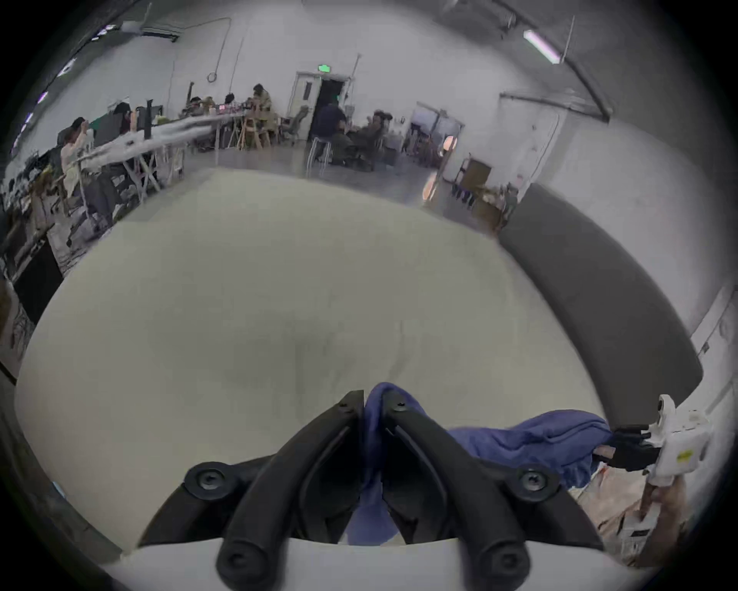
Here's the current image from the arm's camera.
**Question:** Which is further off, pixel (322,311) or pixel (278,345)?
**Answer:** pixel (322,311)

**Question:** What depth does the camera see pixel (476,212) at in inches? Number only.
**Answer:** 167.1

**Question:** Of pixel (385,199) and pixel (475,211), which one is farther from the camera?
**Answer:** pixel (475,211)

